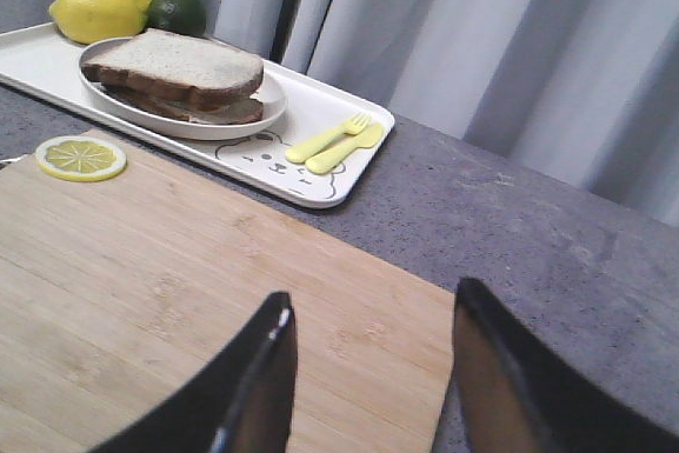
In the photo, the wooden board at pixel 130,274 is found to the left of the gripper.
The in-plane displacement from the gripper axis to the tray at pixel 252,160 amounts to 0.112 m to the left and 0.106 m down.
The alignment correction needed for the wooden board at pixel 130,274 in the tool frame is 0.145 m to the left and 0.107 m down.
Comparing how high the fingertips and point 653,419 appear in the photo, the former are higher.
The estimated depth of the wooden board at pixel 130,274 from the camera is 0.343 m.
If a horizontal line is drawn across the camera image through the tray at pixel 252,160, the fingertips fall below it.
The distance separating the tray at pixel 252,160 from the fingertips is 0.427 m.
